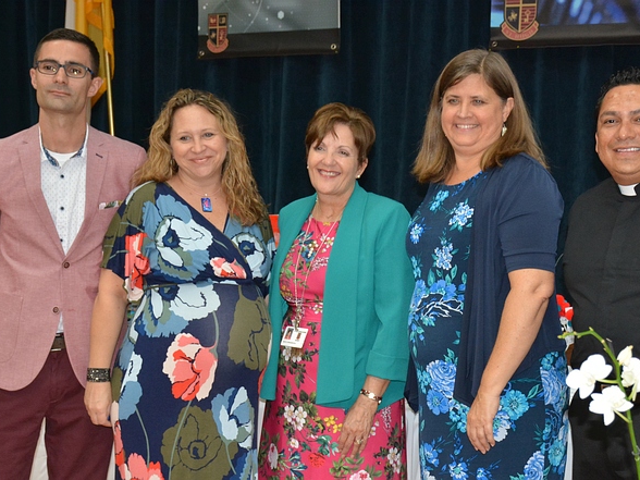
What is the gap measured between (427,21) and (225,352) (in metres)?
2.68

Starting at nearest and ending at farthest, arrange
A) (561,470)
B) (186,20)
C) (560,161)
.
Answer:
(561,470), (560,161), (186,20)

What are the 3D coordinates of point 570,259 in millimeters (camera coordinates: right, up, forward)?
(690, -54, 1947)

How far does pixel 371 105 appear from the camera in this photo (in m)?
4.33

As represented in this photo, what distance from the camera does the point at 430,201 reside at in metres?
2.07

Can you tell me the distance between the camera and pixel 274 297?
235cm

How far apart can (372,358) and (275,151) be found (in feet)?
8.90

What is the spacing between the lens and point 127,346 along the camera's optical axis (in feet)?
7.12

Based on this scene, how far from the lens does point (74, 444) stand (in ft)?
7.86

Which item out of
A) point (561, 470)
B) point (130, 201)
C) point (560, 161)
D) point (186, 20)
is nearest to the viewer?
point (561, 470)

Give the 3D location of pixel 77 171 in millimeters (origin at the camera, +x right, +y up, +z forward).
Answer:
(-799, 227, 2428)

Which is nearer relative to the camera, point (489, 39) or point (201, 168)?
point (201, 168)

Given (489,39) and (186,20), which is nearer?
(489,39)

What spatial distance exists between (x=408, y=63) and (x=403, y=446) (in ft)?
8.36

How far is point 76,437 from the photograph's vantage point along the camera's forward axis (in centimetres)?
239

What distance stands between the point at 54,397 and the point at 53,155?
2.59 ft

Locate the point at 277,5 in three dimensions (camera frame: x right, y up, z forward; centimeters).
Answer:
(-26, 140, 432)

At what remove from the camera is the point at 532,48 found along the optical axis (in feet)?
12.3

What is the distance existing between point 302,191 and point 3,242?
2.42m

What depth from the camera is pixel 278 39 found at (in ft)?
14.3

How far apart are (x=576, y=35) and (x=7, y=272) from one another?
281cm

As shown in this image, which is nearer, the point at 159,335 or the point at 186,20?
the point at 159,335

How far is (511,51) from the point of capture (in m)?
3.85
